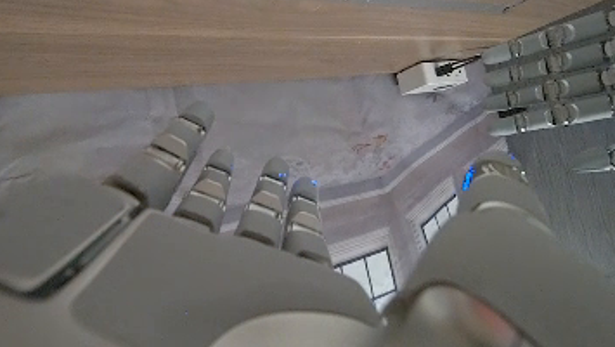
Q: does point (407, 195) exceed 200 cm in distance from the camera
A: No
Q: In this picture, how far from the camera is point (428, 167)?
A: It's roughly 89.2 cm from the lens.
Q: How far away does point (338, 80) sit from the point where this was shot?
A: About 77.4 cm.
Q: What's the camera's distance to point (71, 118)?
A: 47.4 cm or so.
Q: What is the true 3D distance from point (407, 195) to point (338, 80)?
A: I get 26.4 cm.
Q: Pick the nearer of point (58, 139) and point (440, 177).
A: Closer: point (58, 139)
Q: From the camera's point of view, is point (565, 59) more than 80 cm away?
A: No
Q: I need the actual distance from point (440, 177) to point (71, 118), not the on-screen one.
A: They're about 74.9 cm apart.
